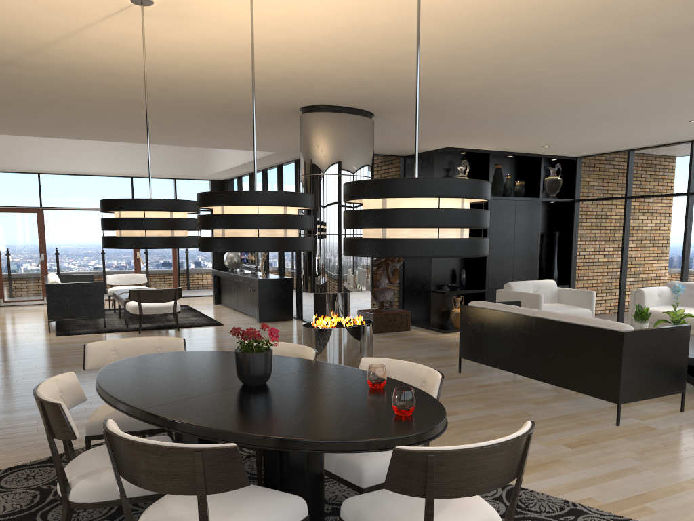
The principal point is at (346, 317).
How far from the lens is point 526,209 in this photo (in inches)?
372

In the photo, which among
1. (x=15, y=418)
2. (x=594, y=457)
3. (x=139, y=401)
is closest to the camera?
(x=139, y=401)

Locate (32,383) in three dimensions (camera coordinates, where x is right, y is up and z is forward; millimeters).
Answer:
(-3165, -662, 6028)

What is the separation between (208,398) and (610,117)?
5696 millimetres

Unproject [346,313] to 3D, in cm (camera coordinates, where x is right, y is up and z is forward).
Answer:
(0, 4, 640)

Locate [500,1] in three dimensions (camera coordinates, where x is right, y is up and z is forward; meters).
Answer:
(0.83, 1.70, 3.22)

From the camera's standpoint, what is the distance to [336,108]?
588 cm

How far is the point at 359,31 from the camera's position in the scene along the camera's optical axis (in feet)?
12.2

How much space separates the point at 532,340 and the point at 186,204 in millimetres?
3491

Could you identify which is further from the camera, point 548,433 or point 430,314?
point 430,314

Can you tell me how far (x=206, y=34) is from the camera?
149 inches

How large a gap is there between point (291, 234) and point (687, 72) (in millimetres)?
3807

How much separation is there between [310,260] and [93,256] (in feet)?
34.6

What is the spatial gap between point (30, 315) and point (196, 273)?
3968 mm

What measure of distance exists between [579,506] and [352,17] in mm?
3044

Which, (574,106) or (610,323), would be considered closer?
(610,323)

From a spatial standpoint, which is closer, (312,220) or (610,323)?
(312,220)

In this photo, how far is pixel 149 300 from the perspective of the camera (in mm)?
8988

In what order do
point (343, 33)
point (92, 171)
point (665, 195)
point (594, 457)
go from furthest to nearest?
point (92, 171)
point (665, 195)
point (594, 457)
point (343, 33)

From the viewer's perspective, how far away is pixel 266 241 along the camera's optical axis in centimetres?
256

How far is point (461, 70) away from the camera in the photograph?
181 inches

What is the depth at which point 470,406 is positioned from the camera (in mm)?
5225

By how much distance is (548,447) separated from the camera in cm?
423
